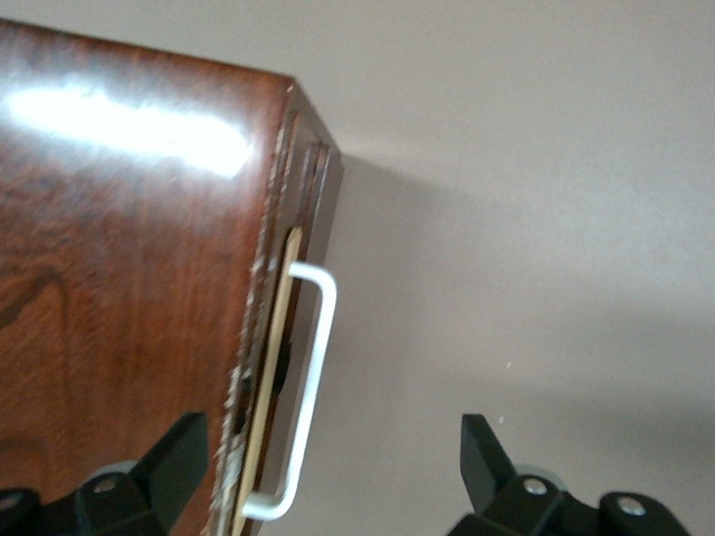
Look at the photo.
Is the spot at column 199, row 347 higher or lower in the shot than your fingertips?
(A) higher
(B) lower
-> A
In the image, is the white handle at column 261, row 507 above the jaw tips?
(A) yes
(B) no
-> B
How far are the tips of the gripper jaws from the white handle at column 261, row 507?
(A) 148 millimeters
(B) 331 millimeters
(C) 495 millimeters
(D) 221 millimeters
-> A
